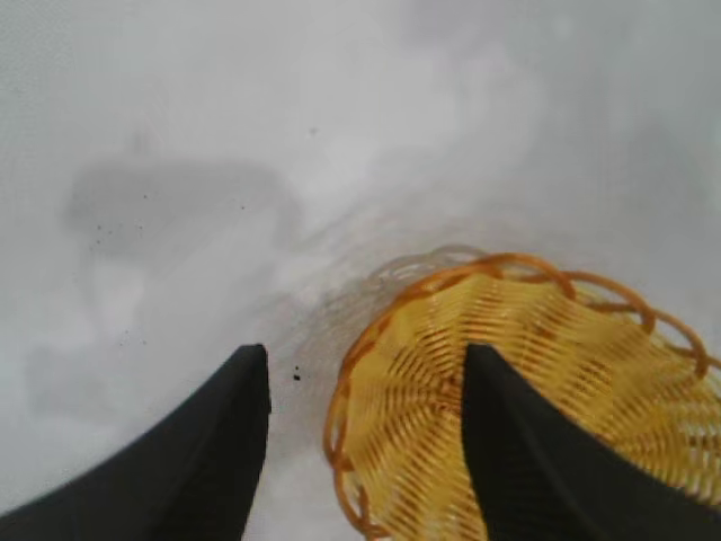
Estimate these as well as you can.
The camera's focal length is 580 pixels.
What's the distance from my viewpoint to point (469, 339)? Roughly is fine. Approx. 214 mm.
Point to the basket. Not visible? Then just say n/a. (587, 371)
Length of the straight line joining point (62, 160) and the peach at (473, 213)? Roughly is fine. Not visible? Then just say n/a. n/a
